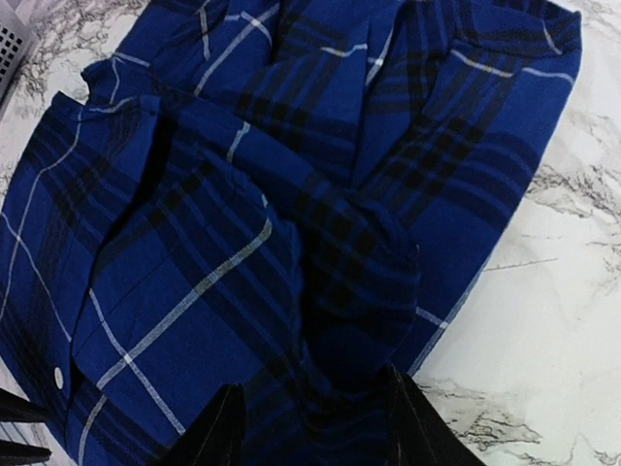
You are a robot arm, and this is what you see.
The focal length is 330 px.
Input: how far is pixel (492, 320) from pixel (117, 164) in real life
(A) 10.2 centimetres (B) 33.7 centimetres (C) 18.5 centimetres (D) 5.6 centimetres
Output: C
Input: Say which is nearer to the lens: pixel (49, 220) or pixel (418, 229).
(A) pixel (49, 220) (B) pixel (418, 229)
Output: B
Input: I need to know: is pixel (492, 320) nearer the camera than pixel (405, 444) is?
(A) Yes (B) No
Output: B
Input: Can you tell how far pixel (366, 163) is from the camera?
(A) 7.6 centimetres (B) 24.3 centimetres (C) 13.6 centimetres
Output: C
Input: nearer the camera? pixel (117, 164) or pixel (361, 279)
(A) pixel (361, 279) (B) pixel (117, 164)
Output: A
